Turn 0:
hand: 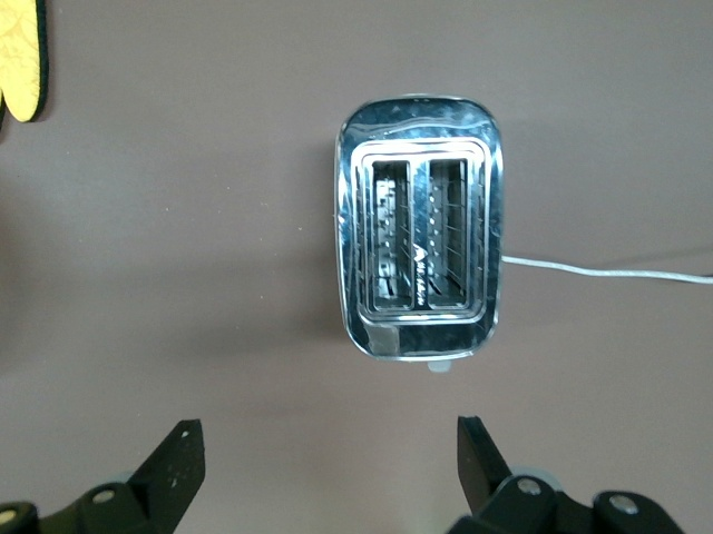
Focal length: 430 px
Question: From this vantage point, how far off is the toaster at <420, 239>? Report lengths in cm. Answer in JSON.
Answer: {"estimate_cm": 40.2}

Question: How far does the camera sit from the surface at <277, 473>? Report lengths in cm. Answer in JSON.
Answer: {"estimate_cm": 64.4}

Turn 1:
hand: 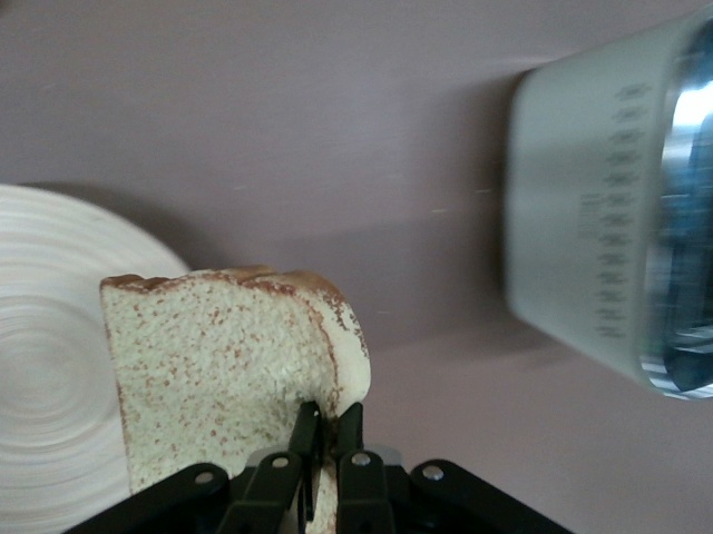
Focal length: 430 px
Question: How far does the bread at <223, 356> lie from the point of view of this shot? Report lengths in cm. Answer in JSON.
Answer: {"estimate_cm": 16.6}

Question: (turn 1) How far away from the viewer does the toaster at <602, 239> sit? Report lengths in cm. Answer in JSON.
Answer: {"estimate_cm": 29.6}

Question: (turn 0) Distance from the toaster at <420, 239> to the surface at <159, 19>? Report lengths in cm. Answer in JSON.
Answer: {"estimate_cm": 44.6}

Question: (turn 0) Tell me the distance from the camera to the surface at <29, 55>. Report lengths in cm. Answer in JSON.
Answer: {"estimate_cm": 54.2}

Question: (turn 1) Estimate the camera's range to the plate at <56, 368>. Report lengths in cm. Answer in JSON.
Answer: {"estimate_cm": 34.4}

